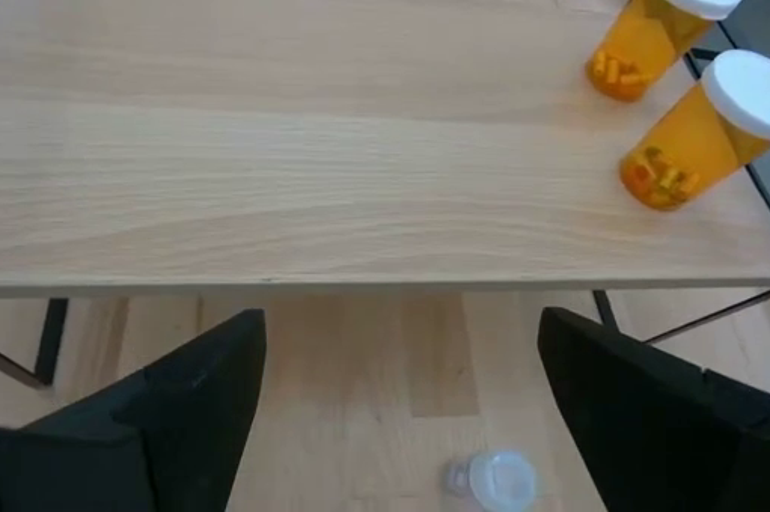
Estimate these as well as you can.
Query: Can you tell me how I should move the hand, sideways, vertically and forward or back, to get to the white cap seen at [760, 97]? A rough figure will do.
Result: Right: 150 mm, up: 43 mm and forward: 103 mm
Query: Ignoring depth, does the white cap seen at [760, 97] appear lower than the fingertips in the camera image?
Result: No
